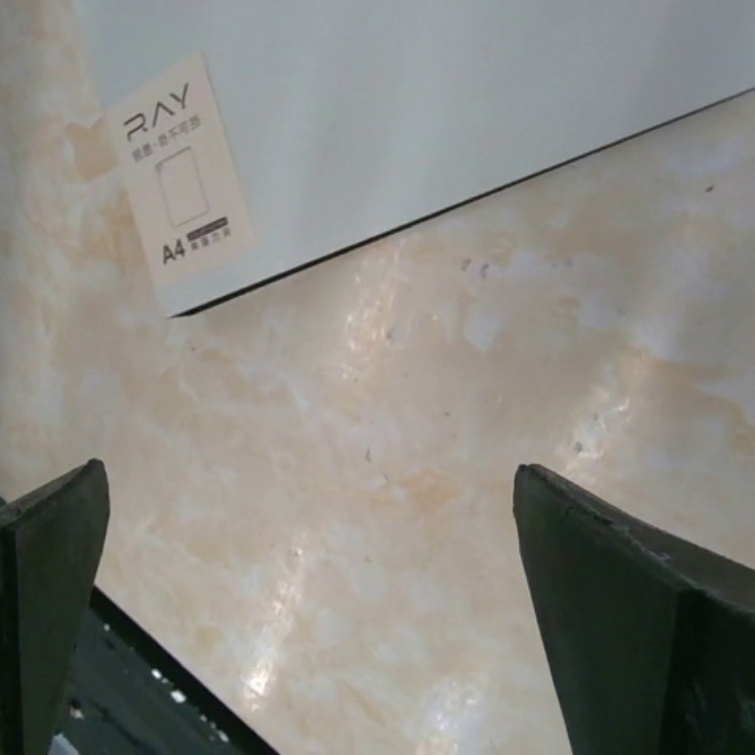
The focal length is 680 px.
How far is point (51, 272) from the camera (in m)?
0.371
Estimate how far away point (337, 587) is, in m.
0.299
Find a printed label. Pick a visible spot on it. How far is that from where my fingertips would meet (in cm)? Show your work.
Where the fingertips would meet: at (309, 476), depth ≈ 14.9 cm
Printed label: at (180, 180), depth ≈ 30.2 cm
Forward = object depth - fingertip depth = 30.2 - 14.9 = 15.3 cm
Right of the fingertips ≈ -6.2 cm
Down from the fingertips ≈ -11.0 cm
Straight-line distance = sqrt(forward^2 + right^2 + down^2) = sqrt(15.3^2 + (-6.2)^2 + (-11.0)^2) = 19.8 cm
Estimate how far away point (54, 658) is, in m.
0.117
